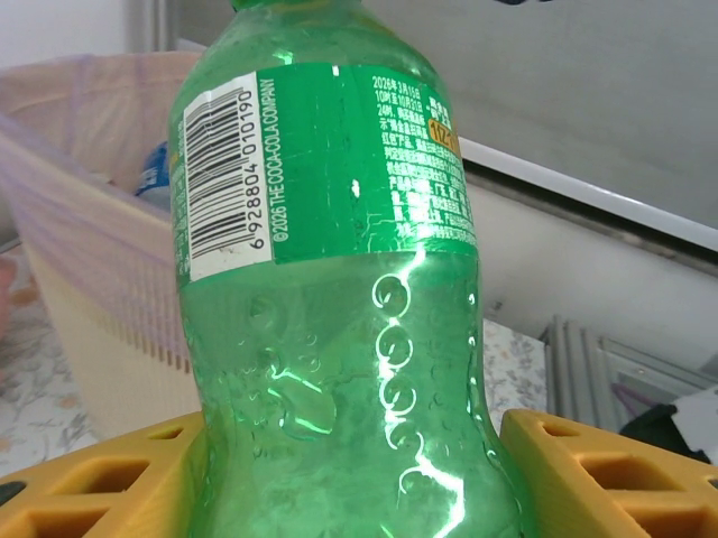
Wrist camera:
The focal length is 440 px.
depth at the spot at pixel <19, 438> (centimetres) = 38
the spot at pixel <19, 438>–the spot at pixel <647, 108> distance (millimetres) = 789
